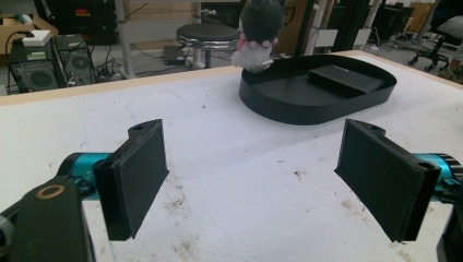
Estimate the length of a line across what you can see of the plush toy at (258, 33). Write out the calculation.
True size ≈ 4.8 cm
Opposite edges: (241, 30), (276, 37)
Apparent size = sqrt((276 - 241)^2 + (37 - 30)^2) = 36 px
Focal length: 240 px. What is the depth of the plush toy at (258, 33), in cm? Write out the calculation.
Distance from the camera = focal length * true size / apparent size = 240 * 4.8 / 36 = 32.0 cm
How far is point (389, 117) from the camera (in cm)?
35.3
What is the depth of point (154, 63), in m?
2.099
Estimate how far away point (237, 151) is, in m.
0.257
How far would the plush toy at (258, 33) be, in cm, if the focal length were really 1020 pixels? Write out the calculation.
Distance from the camera = focal length * true size / apparent size = 1020 * 4.8 / 36 = 136.0 cm
